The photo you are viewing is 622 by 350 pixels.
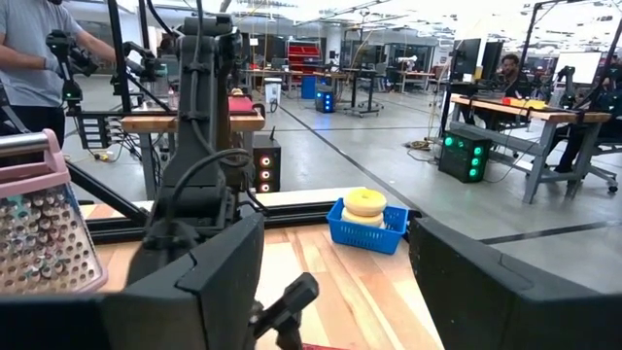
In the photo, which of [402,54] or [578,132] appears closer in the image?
[578,132]

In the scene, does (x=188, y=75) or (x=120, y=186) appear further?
(x=120, y=186)

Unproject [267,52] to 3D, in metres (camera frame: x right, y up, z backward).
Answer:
(-0.725, 2.104, -5.452)

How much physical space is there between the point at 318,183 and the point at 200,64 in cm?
276.0

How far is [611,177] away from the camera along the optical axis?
11.003 feet

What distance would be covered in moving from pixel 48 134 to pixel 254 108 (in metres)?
1.800

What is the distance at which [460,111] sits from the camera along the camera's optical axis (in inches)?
140.55

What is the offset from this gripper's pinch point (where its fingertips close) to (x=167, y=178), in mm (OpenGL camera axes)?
(-167, 13, -237)

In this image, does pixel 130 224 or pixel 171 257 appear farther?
pixel 130 224

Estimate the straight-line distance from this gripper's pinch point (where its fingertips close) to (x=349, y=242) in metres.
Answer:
0.547

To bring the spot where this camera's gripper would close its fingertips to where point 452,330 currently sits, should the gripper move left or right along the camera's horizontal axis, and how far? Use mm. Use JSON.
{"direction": "right", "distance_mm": 26}

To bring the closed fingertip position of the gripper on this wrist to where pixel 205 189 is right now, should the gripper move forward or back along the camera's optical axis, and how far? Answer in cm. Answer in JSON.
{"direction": "forward", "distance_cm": 23.8}

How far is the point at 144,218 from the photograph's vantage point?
2.027 ft

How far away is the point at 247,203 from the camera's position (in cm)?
71.6

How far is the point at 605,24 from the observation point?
11.754ft

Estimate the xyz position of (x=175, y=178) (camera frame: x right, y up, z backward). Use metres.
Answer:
(-0.148, -0.006, -0.347)

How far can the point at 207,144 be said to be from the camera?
36.2cm

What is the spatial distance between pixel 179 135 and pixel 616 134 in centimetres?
400.3

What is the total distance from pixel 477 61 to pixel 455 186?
1.382 meters

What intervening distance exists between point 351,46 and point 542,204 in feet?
12.592

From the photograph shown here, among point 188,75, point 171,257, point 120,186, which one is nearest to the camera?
point 171,257

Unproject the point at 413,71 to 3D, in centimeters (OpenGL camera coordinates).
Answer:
(177.6, 173.8, -535.9)

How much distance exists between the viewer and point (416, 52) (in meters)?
5.193

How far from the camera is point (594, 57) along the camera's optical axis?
275.2 centimetres

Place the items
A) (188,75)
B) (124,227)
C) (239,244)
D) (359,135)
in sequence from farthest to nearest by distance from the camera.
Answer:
(359,135) > (124,227) > (188,75) > (239,244)

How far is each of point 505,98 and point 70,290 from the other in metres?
3.792

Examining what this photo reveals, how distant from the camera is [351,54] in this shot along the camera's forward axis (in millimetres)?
5560
